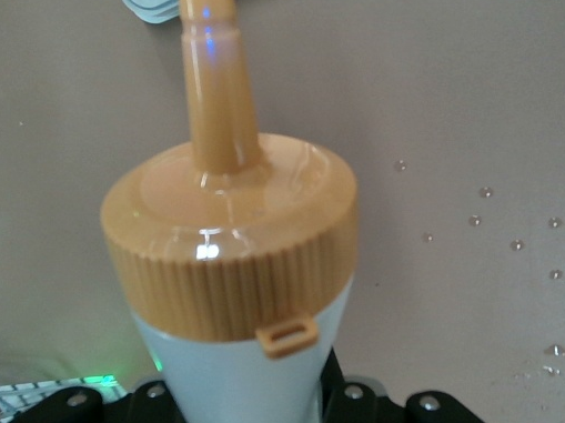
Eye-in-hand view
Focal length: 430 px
Input: Could you tell me how far apart the sauce bottle located at (230,254) and the point at (367,57) really are? Answer in a sentence.
Output: Measured in 3D, the distance from the sauce bottle located at (230,254) to the point at (367,57) is 27.6 cm.
Input: camera to the point at (103,103) distance pls
Answer in a sentence.
Output: Along the camera's viewing axis, the point at (103,103) is 37.5 cm out.
Input: What depth would a depth sensor at the camera report for the sauce bottle located at (230,254)? Answer in a sentence.
Output: Relative to the camera, the sauce bottle located at (230,254) sits at a depth of 7.1 cm.
Input: Work out which of the point at (367,57) and the point at (167,136) is closer to the camera. Answer in a sentence.
Output: From the camera's viewpoint, the closer of the point at (367,57) and the point at (167,136) is the point at (367,57).
Input: Which one is closer to the lens, the point at (511,7) or the point at (542,284), in this image? Answer in a sentence.
Output: Looking at the point at (511,7) and the point at (542,284), what sits nearer the lens is the point at (511,7).
Input: How far away does the point at (554,67) sit from the point where this was shot? Answer in a sentence.
Output: Seen from the camera, the point at (554,67) lies at a depth of 28.4 cm.
Input: Depth estimate for the point at (532,31), please. Answer in a sentence.
Output: From where the picture was taken, the point at (532,31) is about 27.8 cm away.
